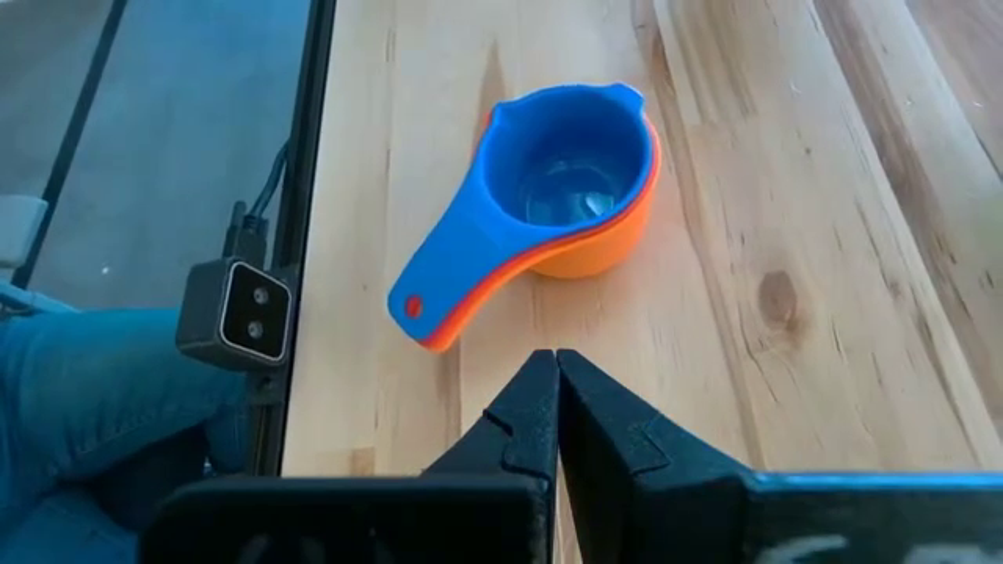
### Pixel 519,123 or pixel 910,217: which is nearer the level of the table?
Pixel 910,217 is lower.

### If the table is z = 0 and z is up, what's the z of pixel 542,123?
Its height is 47 mm.

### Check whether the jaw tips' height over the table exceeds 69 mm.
yep

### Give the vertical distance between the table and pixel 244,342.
It's 39 mm up.

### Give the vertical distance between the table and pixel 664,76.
Its height is 0 mm.

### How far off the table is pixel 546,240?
It's 59 mm up.

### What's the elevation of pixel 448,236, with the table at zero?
Its height is 58 mm.

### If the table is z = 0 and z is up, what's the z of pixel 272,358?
Its height is 20 mm.

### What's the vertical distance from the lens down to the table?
The camera is at 244 mm.

